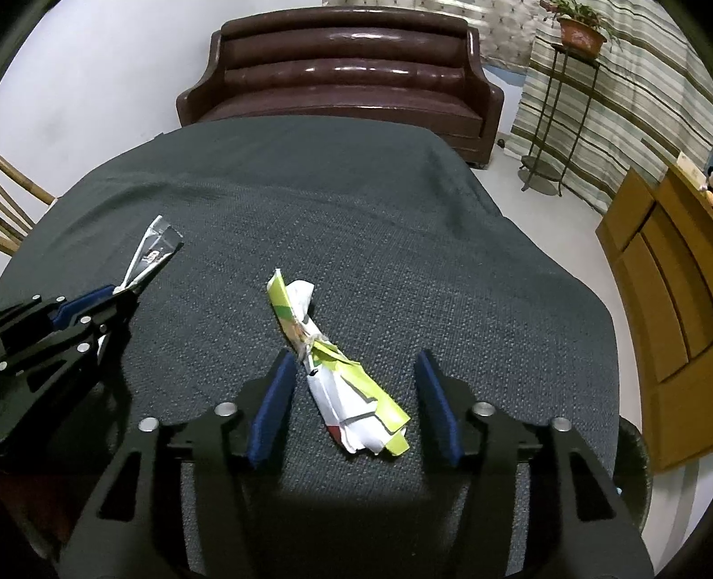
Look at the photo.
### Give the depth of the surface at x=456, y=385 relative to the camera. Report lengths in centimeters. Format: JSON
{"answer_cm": 8.9}

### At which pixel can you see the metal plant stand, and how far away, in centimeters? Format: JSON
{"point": [562, 110], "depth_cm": 106.7}

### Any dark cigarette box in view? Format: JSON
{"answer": false}

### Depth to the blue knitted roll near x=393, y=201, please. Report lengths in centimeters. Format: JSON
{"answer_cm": null}

